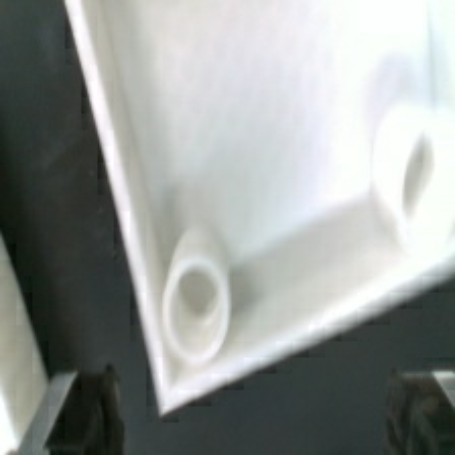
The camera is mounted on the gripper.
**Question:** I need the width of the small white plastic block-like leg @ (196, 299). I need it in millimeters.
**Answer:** 31

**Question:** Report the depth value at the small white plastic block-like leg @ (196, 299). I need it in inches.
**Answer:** 7.1

